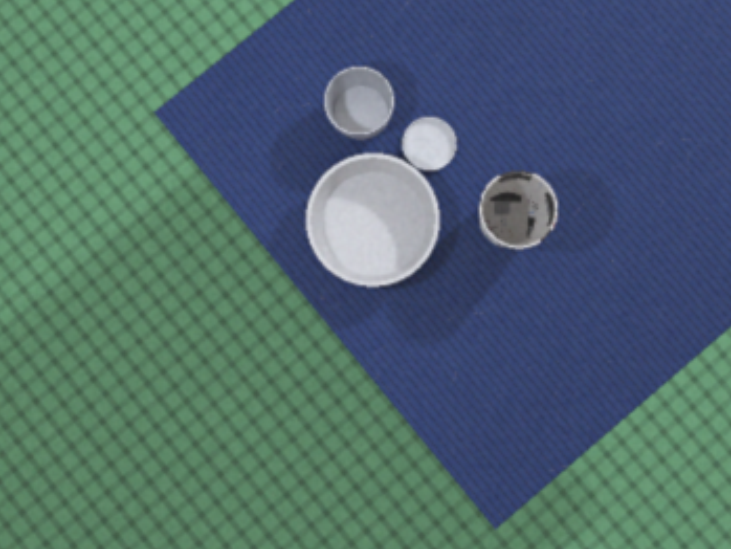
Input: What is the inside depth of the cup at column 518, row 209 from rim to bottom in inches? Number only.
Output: 4
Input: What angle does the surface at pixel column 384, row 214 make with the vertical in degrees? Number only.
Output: 90
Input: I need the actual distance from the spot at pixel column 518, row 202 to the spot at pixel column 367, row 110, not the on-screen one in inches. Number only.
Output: 8
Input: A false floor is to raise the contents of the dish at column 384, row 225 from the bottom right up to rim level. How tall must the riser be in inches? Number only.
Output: 2
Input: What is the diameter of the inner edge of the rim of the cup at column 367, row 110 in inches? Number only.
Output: 3
